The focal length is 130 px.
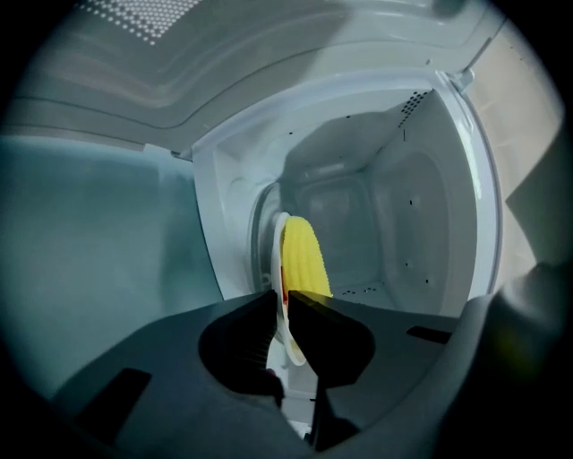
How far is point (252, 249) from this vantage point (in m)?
0.11

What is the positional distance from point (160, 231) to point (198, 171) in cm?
5.4

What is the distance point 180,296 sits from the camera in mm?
84

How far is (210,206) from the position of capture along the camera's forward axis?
0.10m

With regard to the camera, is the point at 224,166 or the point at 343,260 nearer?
the point at 224,166

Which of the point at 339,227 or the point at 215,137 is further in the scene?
the point at 339,227

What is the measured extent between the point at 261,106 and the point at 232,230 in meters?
0.09

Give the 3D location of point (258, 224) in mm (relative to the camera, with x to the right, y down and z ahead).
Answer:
(-25, -2, 124)

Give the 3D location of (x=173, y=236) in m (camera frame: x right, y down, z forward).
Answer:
(-0.089, 0.007, 0.090)

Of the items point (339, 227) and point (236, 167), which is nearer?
point (236, 167)

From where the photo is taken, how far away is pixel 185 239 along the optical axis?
10.0 centimetres

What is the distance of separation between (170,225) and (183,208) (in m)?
0.02

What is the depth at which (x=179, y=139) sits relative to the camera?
70 millimetres

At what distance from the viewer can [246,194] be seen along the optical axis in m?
0.12

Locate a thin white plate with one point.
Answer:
(277, 245)

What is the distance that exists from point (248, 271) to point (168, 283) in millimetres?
64

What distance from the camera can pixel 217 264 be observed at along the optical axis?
0.10 meters

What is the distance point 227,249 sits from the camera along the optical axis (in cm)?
9.8
